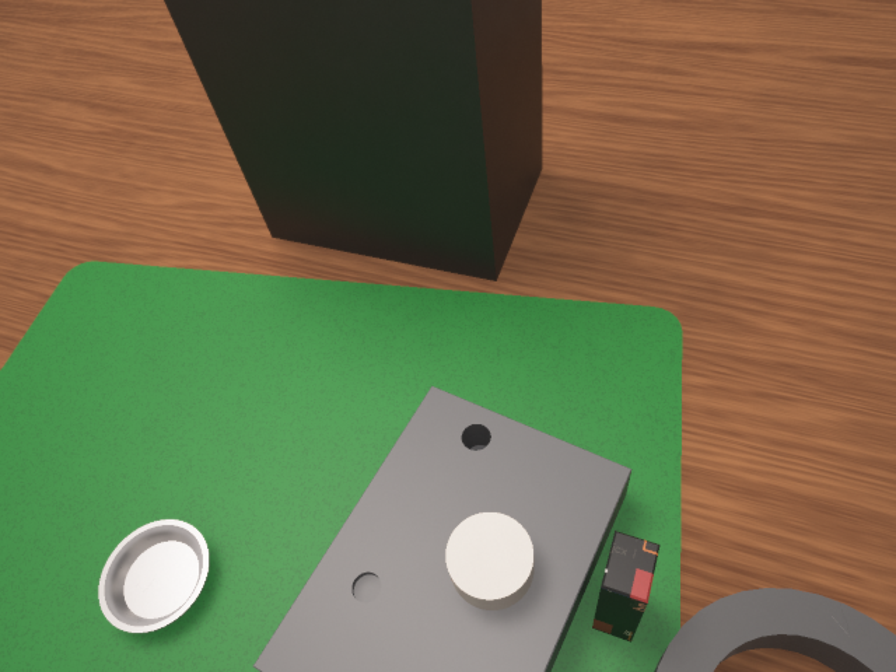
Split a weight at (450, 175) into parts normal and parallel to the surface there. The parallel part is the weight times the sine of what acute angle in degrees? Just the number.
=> 90
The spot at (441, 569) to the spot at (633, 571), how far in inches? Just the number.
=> 3.2
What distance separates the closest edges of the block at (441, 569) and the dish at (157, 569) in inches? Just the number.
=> 2.0
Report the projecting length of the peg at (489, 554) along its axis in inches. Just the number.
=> 0.6
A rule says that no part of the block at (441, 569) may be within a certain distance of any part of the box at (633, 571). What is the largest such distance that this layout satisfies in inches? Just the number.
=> 0.2
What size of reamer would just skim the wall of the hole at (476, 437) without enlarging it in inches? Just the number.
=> 0.6
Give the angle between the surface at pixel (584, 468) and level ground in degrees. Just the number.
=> 0
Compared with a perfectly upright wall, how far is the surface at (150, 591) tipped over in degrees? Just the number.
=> 90
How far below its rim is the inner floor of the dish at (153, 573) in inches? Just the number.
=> 0.3
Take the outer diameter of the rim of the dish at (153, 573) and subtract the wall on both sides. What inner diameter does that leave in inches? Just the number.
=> 1.9
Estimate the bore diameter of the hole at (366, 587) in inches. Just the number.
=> 0.5
